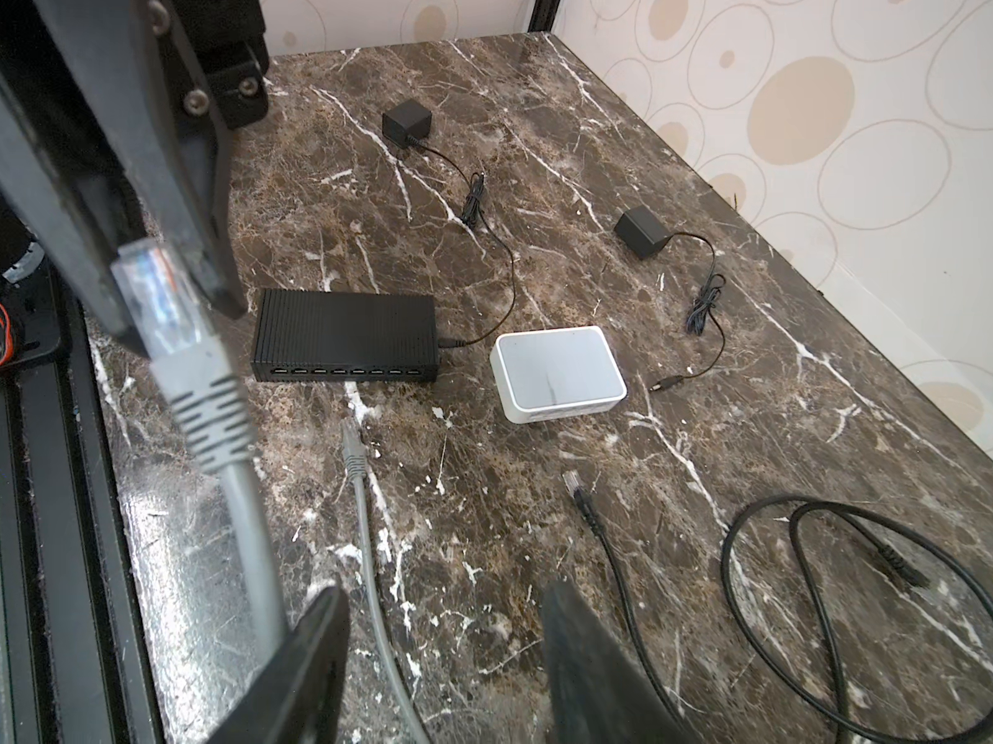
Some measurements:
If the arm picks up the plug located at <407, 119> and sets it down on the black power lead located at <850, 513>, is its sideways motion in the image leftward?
no

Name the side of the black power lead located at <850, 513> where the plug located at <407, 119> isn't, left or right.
right

